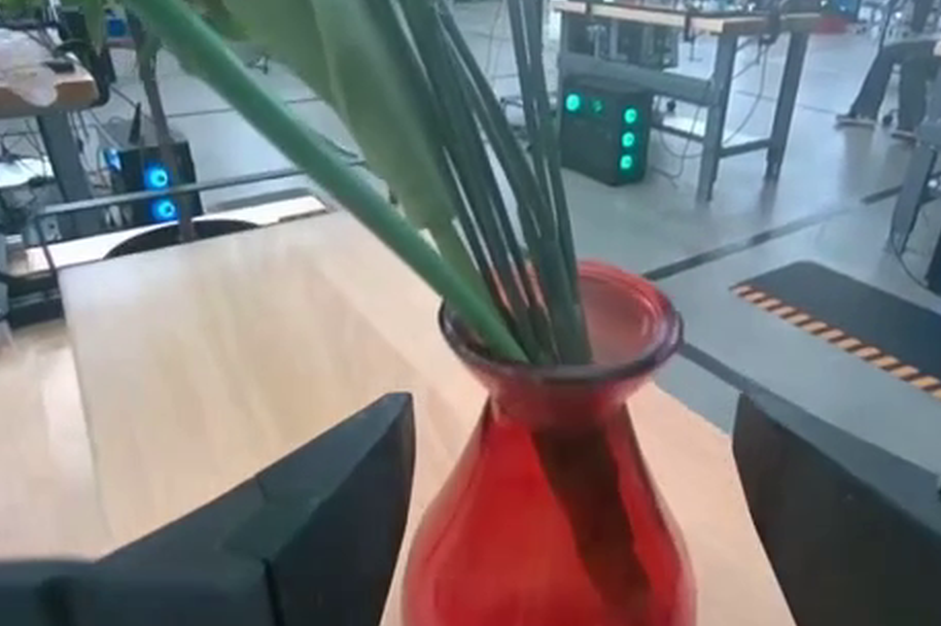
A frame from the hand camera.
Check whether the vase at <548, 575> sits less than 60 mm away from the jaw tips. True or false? True.
